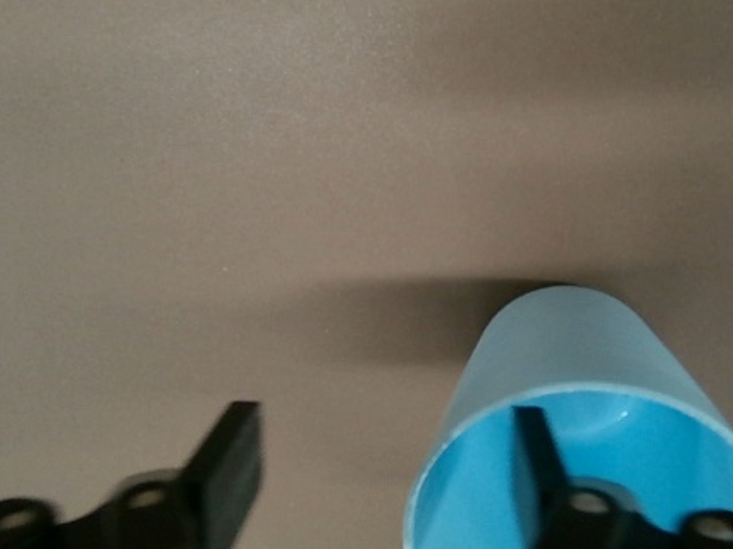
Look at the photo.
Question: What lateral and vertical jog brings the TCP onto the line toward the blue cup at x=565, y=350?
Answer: right: 40 mm, up: 32 mm

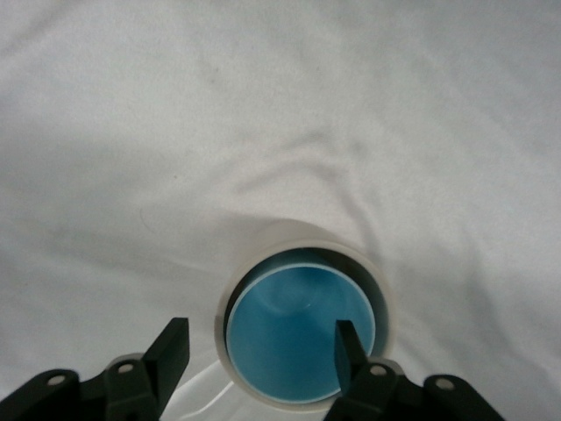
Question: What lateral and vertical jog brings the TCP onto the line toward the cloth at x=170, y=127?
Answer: left: 68 mm, up: 116 mm

